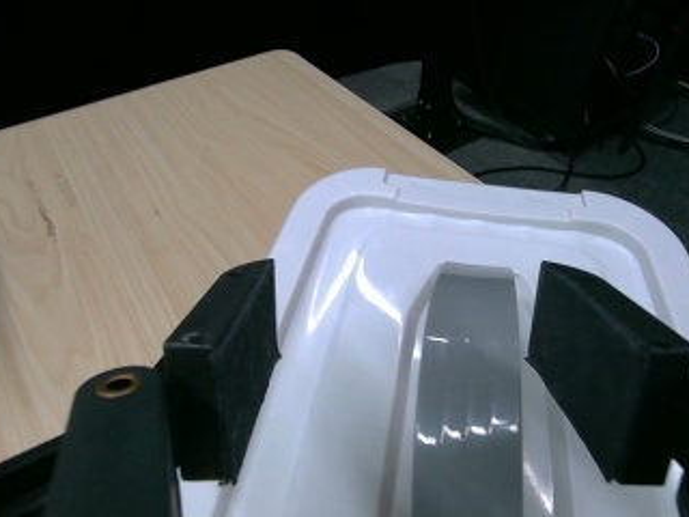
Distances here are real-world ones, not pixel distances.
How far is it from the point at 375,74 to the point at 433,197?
5.513ft

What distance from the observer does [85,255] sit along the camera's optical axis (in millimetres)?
378

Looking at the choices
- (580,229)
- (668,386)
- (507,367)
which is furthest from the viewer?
(580,229)

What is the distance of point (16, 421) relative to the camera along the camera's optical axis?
0.935 ft

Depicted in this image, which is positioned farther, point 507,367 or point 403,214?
point 403,214

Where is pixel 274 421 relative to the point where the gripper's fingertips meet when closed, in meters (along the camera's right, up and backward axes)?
(-0.035, -0.043, -0.037)

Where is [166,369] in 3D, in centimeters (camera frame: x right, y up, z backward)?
(-2.6, -1.6, -6.8)

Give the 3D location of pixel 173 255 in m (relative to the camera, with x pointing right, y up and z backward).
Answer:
(-0.136, 0.003, -0.376)

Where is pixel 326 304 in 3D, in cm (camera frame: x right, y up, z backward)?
(-0.7, -1.8, -18.0)

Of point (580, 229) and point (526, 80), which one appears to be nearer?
point (580, 229)

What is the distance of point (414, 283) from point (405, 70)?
1.761 metres

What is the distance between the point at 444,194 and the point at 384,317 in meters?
0.073

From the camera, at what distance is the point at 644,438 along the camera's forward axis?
0.069 m

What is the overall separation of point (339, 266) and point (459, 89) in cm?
166.4

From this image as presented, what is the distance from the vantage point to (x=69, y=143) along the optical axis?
485mm

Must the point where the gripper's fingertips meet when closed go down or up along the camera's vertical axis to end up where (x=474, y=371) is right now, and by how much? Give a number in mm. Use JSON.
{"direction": "down", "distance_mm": 21}

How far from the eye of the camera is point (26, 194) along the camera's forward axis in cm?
43.1

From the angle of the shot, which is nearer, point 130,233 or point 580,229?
point 580,229

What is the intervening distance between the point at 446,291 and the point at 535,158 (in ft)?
5.411

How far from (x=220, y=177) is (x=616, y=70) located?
1.579m

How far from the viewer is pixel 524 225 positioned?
207mm

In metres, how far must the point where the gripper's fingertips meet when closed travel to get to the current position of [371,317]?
0.065

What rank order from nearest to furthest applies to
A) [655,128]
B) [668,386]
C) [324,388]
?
1. [668,386]
2. [324,388]
3. [655,128]

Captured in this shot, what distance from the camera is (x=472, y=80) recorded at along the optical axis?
1603 mm

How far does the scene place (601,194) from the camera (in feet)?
0.689

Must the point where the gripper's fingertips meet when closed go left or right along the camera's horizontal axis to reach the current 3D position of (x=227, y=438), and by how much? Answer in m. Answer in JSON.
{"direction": "left", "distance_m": 0.030}

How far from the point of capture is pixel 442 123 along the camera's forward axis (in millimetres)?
1693
